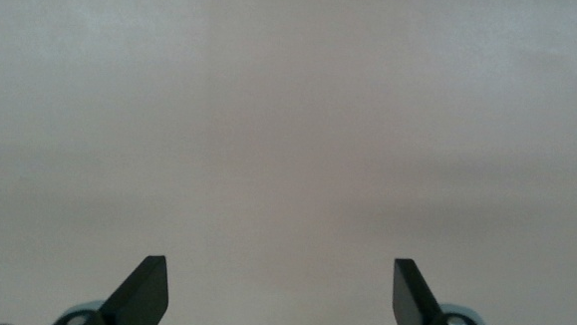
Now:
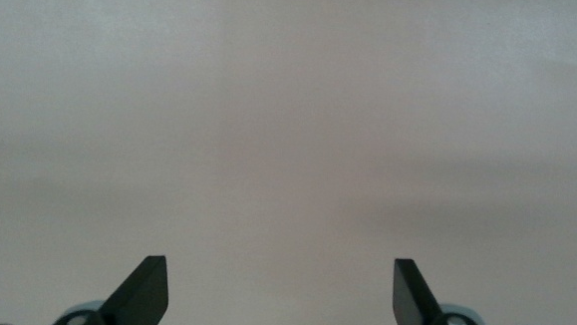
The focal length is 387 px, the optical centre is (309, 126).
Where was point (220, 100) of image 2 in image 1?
[207, 95]
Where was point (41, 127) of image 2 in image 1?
[27, 125]
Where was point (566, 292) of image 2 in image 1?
[553, 279]
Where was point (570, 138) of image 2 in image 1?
[553, 126]
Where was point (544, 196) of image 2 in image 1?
[529, 185]
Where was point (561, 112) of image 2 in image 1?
[544, 101]
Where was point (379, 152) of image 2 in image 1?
[366, 144]
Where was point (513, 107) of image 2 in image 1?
[497, 97]
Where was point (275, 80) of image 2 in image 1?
[261, 74]
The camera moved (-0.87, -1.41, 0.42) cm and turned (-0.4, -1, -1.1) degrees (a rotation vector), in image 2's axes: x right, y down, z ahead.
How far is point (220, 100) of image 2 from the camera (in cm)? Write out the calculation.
In image 1: (207, 95)
Lens distortion: small
Corrected for the turn = (207, 95) rotated by (0.4, 1, 1.1) degrees = (215, 91)
Parallax in y = 91 − 100 = -9 px, too small to triangulate
Estimated depth ≈ 57.3 cm
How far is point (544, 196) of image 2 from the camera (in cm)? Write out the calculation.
In image 1: (529, 185)
Lens distortion: small
Corrected for the turn = (529, 185) rotated by (0.4, 1, 1.1) degrees = (537, 187)
Parallax in y = 187 − 196 = -9 px, too small to triangulate
Estimated depth ≈ 60.7 cm
